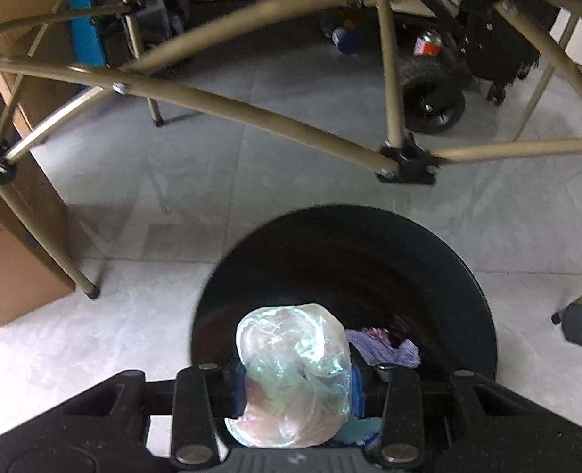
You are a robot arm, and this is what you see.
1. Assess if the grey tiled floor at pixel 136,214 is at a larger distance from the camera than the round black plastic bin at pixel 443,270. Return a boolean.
true
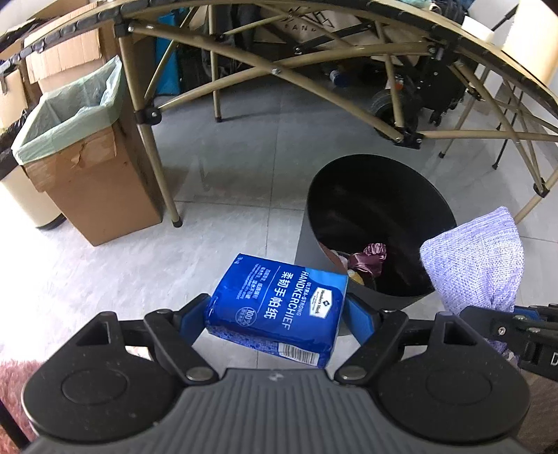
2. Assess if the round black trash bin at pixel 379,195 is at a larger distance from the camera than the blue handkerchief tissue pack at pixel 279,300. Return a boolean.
true
